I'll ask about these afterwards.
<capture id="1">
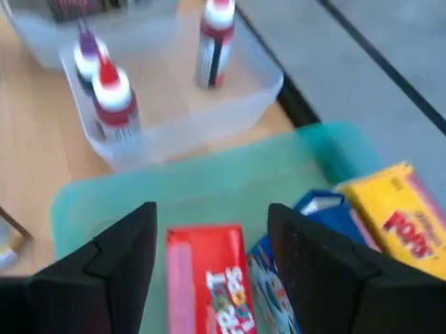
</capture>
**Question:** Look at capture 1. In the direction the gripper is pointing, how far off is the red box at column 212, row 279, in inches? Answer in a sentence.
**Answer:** The remaining forward travel before the fingers are even with the red box at column 212, row 279 is 0.5 in.

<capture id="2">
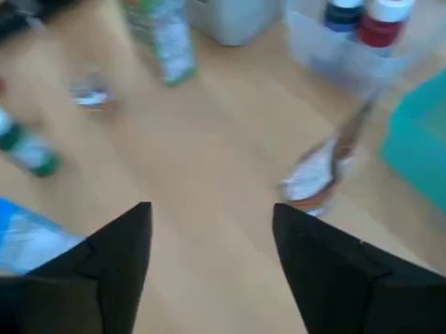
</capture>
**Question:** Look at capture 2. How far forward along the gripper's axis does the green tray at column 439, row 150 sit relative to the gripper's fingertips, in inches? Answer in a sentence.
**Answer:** In the gripper's forward direction, the gap from the tips to the green tray at column 439, row 150 measures 4.1 in.

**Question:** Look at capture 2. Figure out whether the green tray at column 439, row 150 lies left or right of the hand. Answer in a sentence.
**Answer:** To center on the green tray at column 439, row 150, the arm must translate right.

